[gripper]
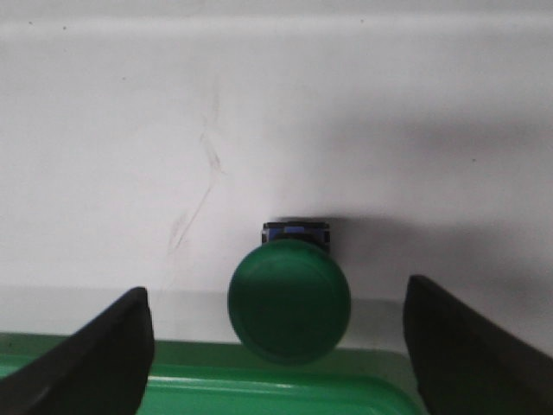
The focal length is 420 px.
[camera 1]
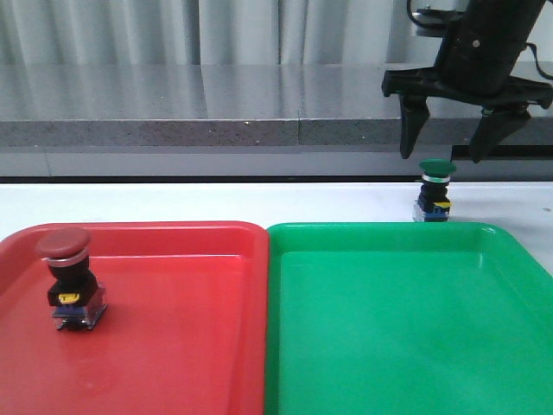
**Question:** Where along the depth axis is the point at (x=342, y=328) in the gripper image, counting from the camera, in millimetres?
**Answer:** 132 mm

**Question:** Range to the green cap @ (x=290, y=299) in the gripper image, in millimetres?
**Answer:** 132 mm

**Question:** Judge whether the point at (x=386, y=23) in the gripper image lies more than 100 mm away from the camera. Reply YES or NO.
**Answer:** YES

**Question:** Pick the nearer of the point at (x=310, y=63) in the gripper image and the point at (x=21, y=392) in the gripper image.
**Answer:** the point at (x=21, y=392) in the gripper image

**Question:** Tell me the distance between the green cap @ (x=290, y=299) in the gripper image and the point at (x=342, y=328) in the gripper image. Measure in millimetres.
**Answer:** 18 mm

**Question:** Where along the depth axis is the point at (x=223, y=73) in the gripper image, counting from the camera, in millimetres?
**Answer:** 210 mm

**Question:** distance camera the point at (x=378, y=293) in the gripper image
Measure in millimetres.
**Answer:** 205 mm

